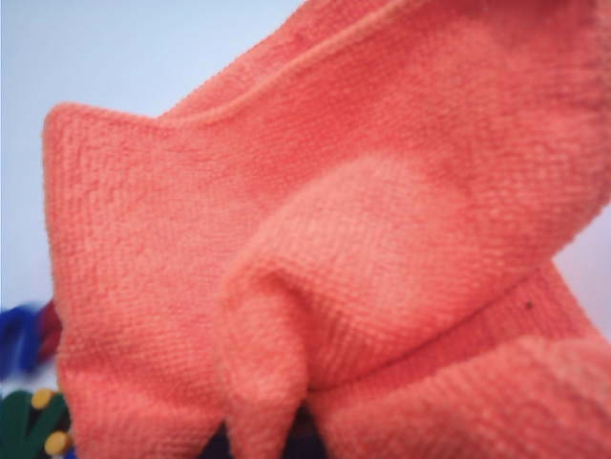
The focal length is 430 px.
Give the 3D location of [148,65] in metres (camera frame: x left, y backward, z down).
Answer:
(0.067, -0.177, -0.067)

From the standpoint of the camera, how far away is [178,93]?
0.540 ft

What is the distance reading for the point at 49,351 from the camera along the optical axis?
12.2 cm

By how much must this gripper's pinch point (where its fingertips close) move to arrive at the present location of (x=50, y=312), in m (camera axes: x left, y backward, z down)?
(0.068, -0.032, -0.014)

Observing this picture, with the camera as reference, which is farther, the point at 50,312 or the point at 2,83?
the point at 2,83

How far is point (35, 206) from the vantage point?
0.497 feet

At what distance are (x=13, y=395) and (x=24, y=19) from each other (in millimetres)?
190

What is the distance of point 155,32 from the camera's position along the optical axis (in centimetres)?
18.7

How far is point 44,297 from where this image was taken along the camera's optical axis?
132mm

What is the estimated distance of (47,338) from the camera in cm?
12.4

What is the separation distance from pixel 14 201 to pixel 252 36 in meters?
0.11

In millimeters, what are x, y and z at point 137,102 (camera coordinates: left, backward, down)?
(67, -167, -49)

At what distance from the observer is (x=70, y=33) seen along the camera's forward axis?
0.20 meters

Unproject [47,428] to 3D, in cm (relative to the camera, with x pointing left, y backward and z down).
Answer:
(6.5, -10.5, 4.8)

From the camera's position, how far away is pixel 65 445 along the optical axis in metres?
0.10

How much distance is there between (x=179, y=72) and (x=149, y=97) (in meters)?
0.02

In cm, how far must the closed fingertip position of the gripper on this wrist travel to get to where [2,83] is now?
18.9

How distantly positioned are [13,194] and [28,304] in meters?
0.05

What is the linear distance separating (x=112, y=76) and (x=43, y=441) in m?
0.14

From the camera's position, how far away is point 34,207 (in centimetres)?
15.1

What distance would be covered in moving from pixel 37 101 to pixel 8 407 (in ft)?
0.41
